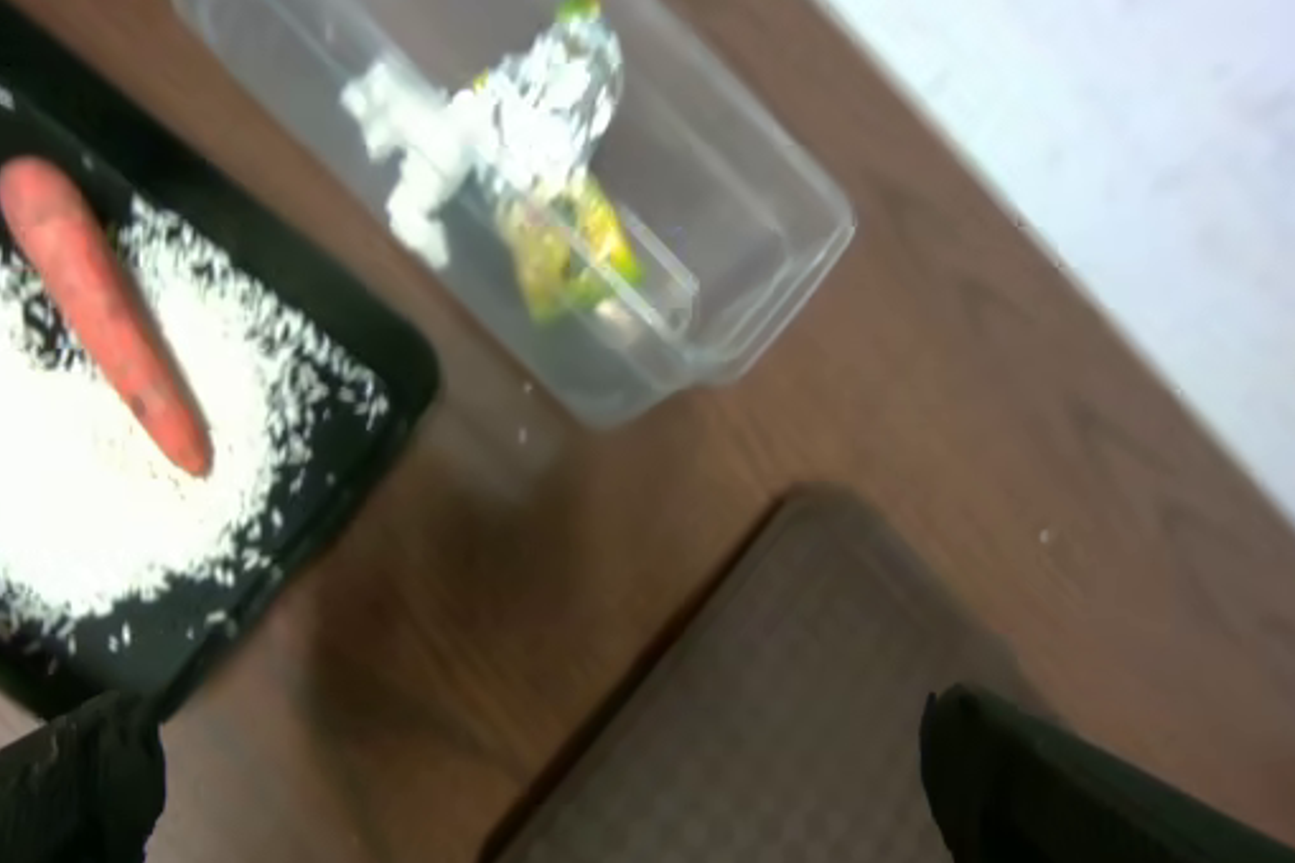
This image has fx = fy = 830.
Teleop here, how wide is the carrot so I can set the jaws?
approximately 25mm
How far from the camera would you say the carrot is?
approximately 300mm
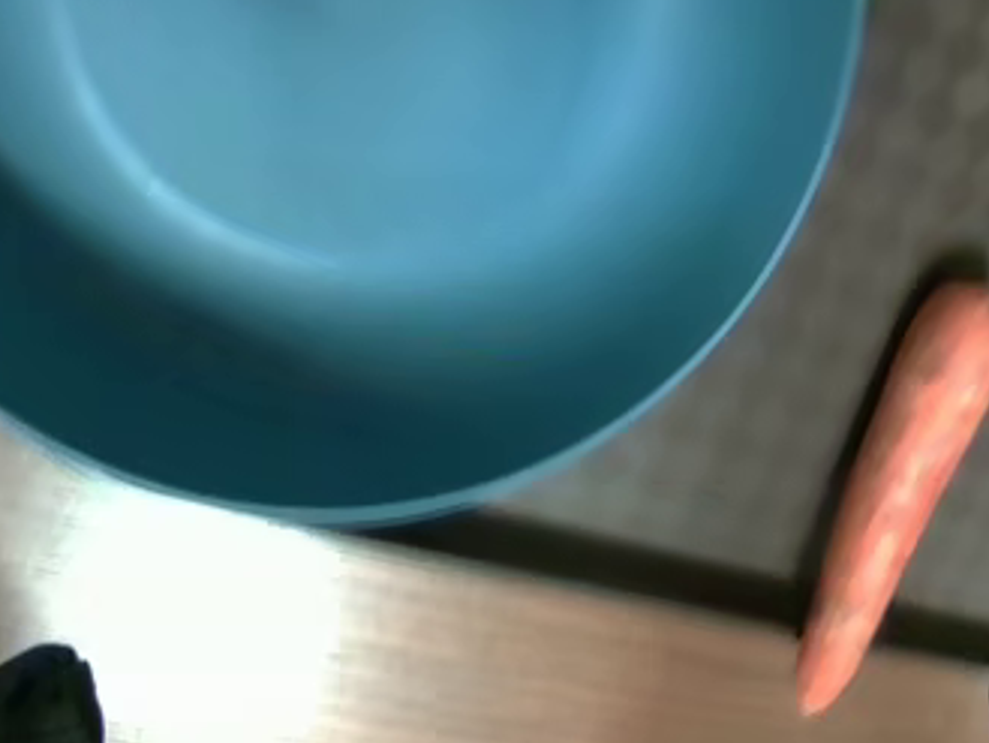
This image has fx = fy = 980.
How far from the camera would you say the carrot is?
approximately 266mm
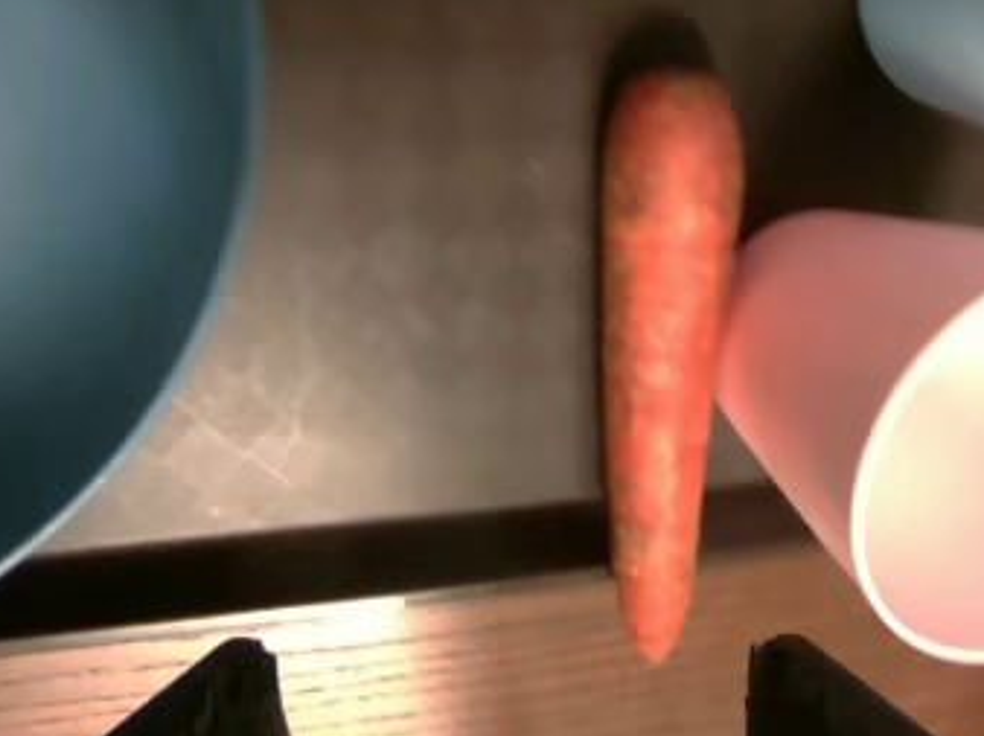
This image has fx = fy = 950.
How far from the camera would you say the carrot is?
approximately 186mm
